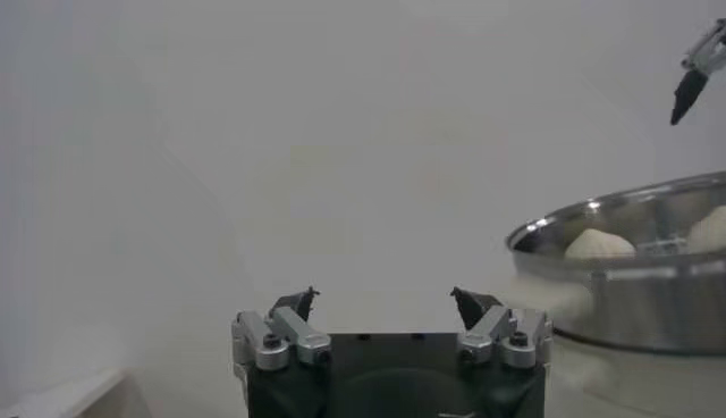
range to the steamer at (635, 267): 25.5 cm
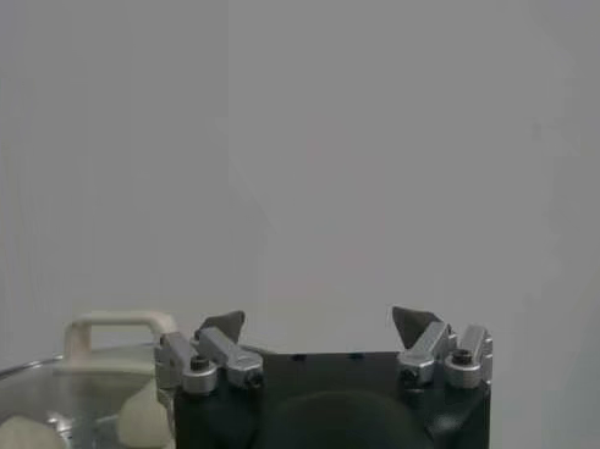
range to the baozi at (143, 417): 37.4 cm
